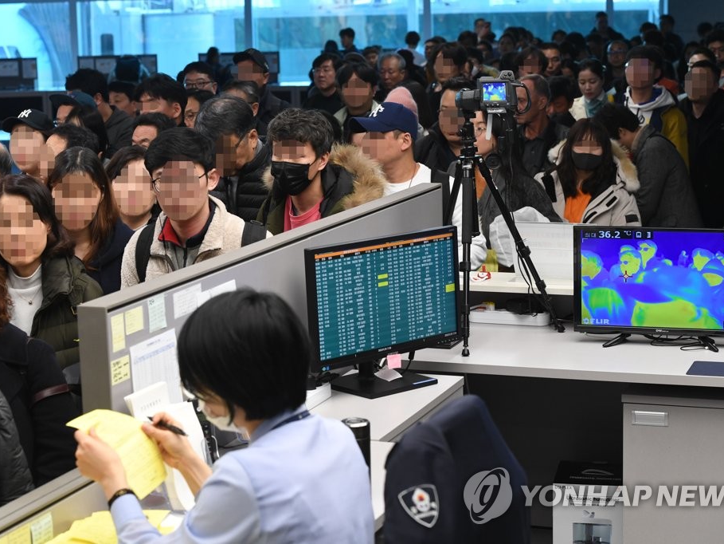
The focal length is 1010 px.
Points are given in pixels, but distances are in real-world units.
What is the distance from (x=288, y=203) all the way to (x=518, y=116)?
7.76 feet

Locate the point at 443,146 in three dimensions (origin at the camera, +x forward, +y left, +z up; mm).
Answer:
(5289, -423, 654)

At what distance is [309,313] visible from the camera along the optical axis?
2878mm

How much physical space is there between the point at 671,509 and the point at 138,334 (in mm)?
1934

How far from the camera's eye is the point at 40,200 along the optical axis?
9.80ft

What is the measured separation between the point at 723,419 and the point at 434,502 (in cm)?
176

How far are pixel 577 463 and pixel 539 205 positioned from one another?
1.30m

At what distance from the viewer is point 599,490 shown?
3.46m

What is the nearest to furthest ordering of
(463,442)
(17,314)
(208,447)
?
(463,442)
(208,447)
(17,314)

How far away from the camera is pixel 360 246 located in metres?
2.98

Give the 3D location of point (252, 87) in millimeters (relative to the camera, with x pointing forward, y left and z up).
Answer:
(6463, 701, 1177)

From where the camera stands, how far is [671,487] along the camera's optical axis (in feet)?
10.8

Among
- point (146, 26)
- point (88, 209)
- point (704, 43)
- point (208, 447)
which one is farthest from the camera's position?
point (146, 26)

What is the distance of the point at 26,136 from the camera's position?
512cm

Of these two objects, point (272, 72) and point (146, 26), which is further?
point (146, 26)

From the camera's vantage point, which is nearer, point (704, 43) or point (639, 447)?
point (639, 447)

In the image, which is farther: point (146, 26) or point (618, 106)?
point (146, 26)

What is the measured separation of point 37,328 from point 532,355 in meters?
1.61

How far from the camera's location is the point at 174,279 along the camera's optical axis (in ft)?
7.70

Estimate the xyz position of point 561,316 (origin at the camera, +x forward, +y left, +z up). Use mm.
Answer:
(3964, -777, -173)

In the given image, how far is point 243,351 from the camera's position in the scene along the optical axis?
5.39 feet

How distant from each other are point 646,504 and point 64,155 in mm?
2330

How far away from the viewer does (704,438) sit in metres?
3.25
